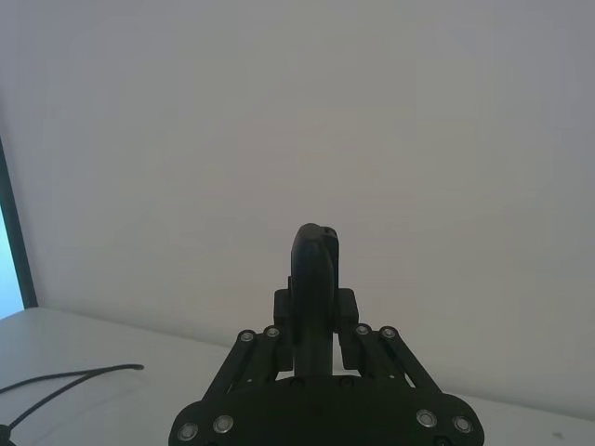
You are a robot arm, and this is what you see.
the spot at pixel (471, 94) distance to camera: 390 millimetres.
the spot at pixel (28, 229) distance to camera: 678 millimetres.
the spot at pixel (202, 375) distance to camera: 501 millimetres.
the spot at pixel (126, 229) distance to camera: 600 millimetres.
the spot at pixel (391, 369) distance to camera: 125 millimetres.
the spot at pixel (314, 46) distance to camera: 429 millimetres.
